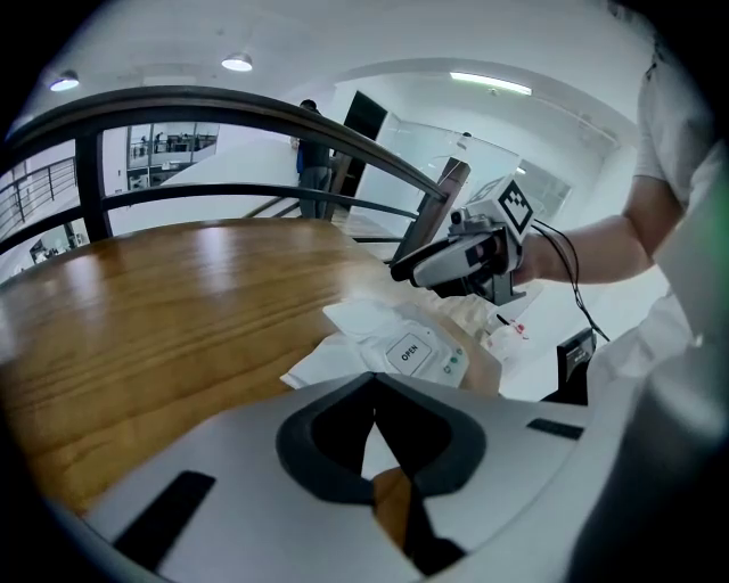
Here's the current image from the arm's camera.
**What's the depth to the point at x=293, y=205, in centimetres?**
Looks like 187.4 centimetres.

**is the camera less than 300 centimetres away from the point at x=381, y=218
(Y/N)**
N.

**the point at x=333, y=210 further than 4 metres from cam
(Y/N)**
N.

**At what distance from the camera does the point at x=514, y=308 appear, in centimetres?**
The camera is 184.3 centimetres from the point at x=514, y=308.

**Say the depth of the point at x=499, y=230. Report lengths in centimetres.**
Its depth is about 16.1 centimetres.

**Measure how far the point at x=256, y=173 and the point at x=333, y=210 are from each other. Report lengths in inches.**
They're about 41.4 inches apart.

